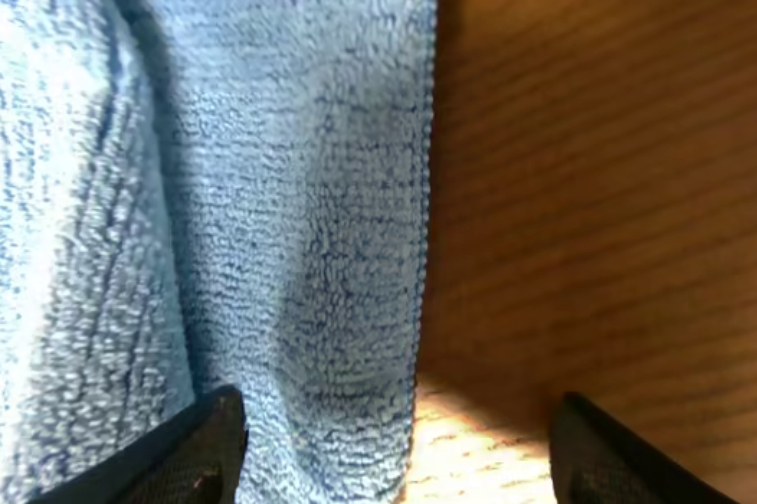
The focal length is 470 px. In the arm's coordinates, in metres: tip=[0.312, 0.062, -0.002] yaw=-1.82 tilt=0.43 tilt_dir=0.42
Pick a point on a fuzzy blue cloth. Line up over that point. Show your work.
Fuzzy blue cloth: pixel (184, 137)
Spot straight below the gripper: (406, 410)
Offset right in the image ≈ -0.054 m
Offset up in the image ≈ 0.062 m
Image right, in the arm's axes = (cos(yaw), sin(yaw)) = (cos(-1.82), sin(-1.82)) = (-0.247, -0.969)
Image up, in the arm's axes = (-sin(yaw), cos(yaw)) = (0.969, -0.247)
Move = offset right × image right + offset up × image up = -0.054 × (-0.247, -0.969) + 0.062 × (0.969, -0.247) = (0.073, 0.037) m
Goal = tip + move = (0.312, 0.062) + (0.073, 0.037) = (0.385, 0.099) m
Length of the move = √(0.073² + 0.037²) = 0.082 m
Already lined up (within 0.02 m)? 0.082 ≥ 0.02, so no
